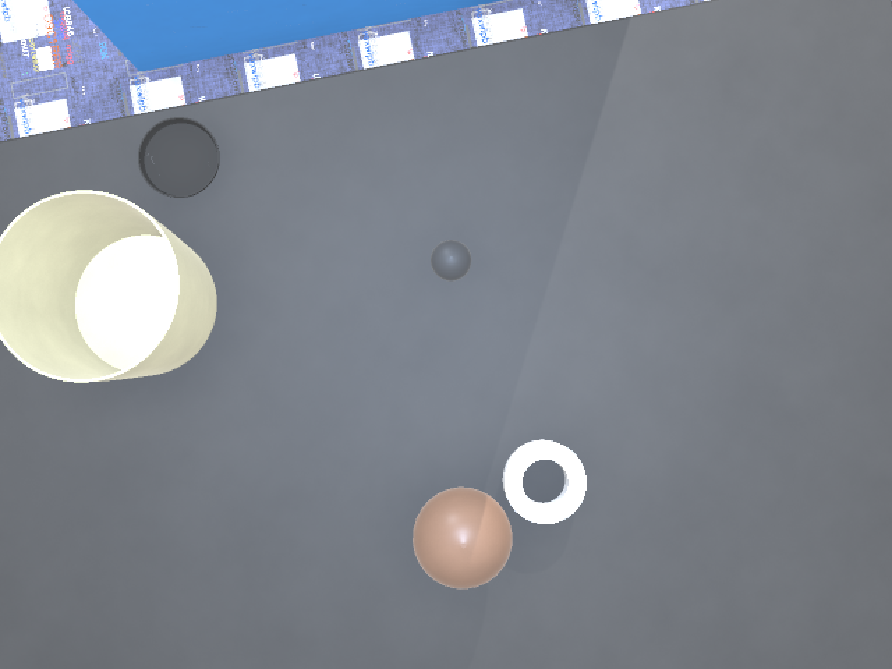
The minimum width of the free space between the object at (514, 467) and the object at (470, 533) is 0.8 centimetres.
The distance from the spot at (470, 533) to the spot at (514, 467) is 6.8 centimetres.
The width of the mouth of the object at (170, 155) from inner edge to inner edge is 5.6 centimetres.
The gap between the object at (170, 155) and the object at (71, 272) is 2.6 centimetres.
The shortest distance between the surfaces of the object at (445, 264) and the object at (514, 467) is 12.5 centimetres.
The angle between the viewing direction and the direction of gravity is 3 deg.
